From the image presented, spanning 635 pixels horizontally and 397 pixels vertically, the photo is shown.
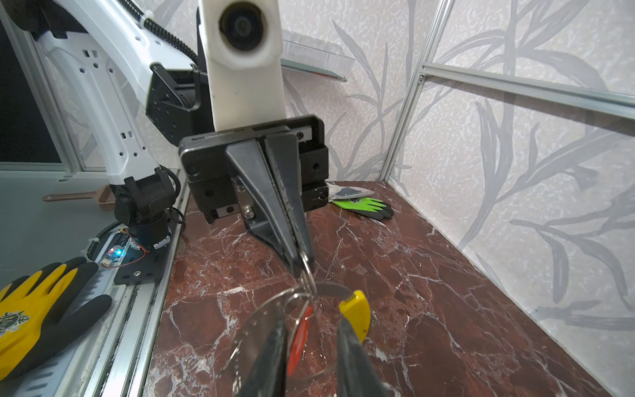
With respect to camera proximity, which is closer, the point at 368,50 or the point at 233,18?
the point at 233,18

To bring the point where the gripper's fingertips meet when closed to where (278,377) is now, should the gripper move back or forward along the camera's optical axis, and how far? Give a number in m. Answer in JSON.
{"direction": "back", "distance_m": 0.028}

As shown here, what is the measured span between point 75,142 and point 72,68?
443mm

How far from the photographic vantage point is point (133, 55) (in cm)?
23.1

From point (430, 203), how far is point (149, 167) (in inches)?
30.75

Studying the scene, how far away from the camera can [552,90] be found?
1.457 ft

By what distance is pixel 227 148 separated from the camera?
0.438 ft

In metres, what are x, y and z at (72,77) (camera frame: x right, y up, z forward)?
(-0.315, 0.154, 0.297)

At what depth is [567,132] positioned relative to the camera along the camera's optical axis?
44.7cm

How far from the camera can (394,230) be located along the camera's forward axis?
2.118 feet

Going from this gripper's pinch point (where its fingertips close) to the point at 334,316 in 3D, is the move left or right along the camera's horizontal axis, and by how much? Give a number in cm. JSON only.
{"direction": "right", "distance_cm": 4.6}

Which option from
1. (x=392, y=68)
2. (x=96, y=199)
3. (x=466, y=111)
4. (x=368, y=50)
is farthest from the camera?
(x=392, y=68)

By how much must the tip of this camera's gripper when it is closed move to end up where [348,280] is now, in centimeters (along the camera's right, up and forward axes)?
(8.4, -11.0, 38.2)

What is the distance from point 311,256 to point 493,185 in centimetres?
67.1

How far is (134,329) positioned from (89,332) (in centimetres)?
5.5

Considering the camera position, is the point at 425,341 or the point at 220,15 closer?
the point at 220,15

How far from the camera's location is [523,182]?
0.517m

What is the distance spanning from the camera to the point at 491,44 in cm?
56.9

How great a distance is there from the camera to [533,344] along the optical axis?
0.426 metres

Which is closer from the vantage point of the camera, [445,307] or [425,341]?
[425,341]

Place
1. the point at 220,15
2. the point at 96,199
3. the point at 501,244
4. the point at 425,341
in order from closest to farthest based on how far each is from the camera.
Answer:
the point at 220,15 < the point at 425,341 < the point at 96,199 < the point at 501,244

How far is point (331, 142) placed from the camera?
2.715ft

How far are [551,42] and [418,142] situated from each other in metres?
0.364

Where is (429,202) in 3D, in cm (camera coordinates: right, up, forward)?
(40.7, -0.9, 75.8)

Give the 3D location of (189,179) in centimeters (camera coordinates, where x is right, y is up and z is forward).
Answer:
(-7.6, 1.2, 14.2)

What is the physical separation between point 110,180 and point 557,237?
0.852 metres

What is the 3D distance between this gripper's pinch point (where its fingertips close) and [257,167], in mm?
81
